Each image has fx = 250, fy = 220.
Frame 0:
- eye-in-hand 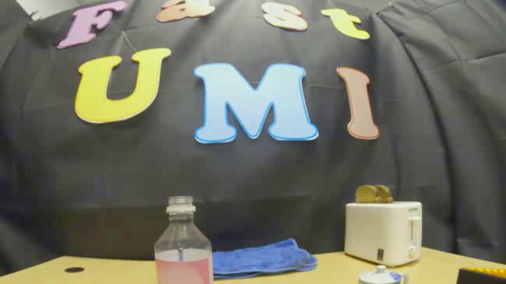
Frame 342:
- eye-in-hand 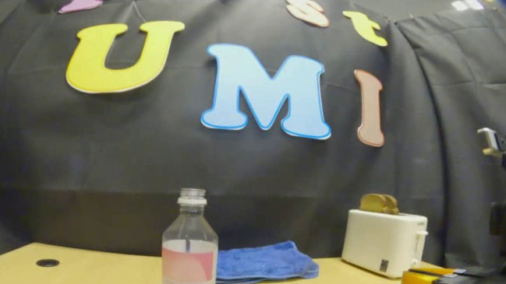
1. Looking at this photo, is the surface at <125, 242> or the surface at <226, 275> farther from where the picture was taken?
surface at <125, 242>
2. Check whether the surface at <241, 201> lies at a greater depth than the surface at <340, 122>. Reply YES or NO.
NO
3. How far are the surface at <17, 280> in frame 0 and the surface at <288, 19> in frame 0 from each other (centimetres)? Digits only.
135.3
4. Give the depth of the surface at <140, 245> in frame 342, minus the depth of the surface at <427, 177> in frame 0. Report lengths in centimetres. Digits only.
-29.1
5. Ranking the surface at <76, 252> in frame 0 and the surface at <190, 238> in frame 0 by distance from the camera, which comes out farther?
surface at <76, 252> in frame 0
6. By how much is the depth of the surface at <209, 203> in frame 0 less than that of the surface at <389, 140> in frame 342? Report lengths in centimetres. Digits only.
15.4
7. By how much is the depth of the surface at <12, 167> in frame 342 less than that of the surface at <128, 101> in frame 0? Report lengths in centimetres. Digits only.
26.5
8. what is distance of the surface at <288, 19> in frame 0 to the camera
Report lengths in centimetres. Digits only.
94.7
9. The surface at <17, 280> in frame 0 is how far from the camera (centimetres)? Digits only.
29.7
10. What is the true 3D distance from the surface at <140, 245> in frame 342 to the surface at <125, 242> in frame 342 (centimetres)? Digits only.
4.2
